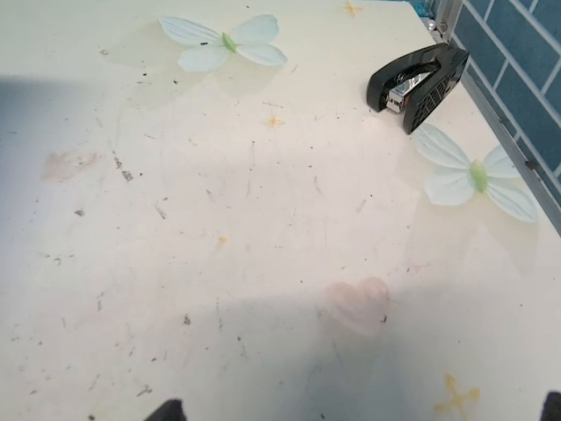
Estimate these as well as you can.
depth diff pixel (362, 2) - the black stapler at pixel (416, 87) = 11.4 cm
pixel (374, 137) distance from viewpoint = 27.1 cm
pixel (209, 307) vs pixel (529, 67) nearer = pixel (209, 307)
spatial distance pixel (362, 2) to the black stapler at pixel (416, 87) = 17.1 cm
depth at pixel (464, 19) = 40.0 cm
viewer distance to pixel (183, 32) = 33.9 cm
